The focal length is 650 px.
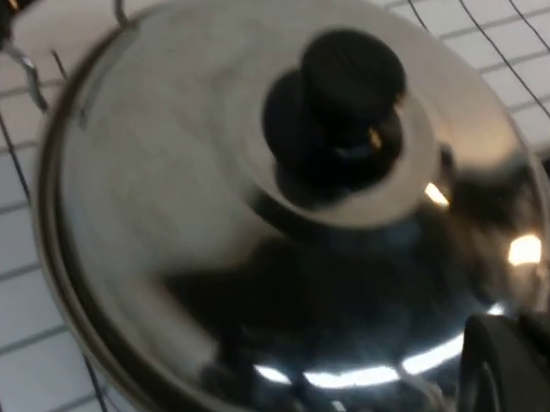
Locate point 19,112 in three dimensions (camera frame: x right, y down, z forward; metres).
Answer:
(-0.192, -0.070, 0.486)

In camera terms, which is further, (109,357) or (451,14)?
(451,14)

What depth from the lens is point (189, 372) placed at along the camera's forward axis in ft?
0.88

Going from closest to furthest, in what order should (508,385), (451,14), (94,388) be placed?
(508,385), (94,388), (451,14)

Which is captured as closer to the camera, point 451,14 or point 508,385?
point 508,385

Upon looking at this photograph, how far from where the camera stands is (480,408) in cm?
10.2

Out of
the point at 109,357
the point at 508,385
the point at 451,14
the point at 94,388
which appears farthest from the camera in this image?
the point at 451,14

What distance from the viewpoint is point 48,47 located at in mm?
467

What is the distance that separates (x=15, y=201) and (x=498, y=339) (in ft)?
1.34

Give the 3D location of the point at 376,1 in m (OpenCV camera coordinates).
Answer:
(0.096, -0.194, 0.619)

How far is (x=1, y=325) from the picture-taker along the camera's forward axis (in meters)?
0.40

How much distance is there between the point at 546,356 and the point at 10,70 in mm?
453

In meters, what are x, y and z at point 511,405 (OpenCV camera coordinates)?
(0.029, 0.025, 0.083)

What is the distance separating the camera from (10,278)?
41.7 centimetres

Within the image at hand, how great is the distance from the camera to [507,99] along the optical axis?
59.1 centimetres

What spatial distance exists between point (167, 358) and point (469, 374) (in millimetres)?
179

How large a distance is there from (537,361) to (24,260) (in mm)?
389

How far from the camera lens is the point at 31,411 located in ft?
1.23

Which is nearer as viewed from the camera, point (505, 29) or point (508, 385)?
point (508, 385)

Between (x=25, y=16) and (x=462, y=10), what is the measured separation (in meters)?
0.42

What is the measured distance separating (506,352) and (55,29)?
43.3 cm

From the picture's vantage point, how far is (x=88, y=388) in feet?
1.27

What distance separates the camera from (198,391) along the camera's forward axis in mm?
267
